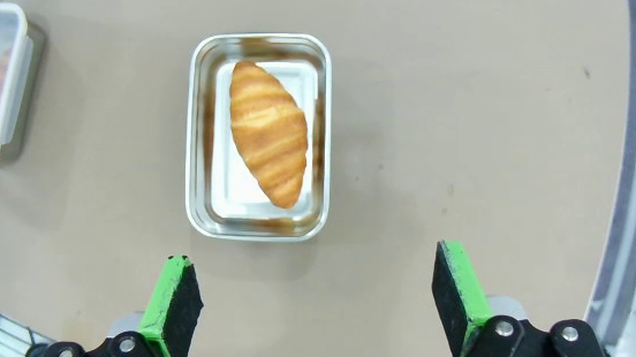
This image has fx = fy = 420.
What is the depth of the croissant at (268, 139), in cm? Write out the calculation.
Physical size ≈ 12.4 cm
Opposite edges: (266, 72), (271, 203)
Size in pixels = sqrt((271 - 266)^2 + (203 - 72)^2) = 131 px
Depth = focal length * physical size / size in pixels = 420 * 12.4 / 131 = 39.8 cm
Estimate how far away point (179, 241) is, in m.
0.418
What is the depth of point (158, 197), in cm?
41.8
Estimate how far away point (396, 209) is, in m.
0.416
